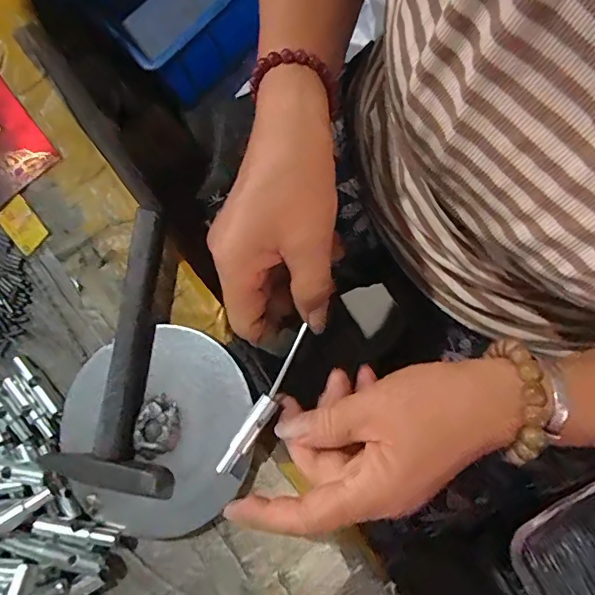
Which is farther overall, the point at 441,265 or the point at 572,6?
the point at 441,265

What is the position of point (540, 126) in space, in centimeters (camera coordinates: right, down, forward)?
(12.0, -8.5, 22.4)

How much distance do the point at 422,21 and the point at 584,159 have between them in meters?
0.114

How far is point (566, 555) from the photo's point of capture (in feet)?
1.814

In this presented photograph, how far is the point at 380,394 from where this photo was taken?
0.262 m

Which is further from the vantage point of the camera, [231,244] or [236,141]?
[236,141]

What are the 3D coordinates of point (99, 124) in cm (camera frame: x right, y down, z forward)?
(-15.5, -13.7, 37.6)

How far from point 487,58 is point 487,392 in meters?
0.170

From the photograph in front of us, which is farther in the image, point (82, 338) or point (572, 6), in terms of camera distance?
point (82, 338)

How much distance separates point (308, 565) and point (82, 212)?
279 millimetres

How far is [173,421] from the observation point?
0.310 m

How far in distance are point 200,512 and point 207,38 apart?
70.3 centimetres

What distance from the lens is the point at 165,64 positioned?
0.724m

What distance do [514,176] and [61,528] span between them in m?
0.334

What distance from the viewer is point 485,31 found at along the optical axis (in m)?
0.214

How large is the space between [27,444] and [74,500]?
49mm

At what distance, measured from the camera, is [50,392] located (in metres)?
0.335

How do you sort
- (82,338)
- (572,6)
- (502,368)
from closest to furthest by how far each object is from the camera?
1. (572,6)
2. (502,368)
3. (82,338)

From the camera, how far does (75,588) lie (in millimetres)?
312

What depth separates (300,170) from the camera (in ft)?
0.836

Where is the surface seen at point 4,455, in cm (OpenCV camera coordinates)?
(-18.9, 10.1, 33.1)

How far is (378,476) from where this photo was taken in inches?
9.67

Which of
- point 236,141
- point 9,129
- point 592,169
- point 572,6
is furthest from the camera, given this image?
point 236,141
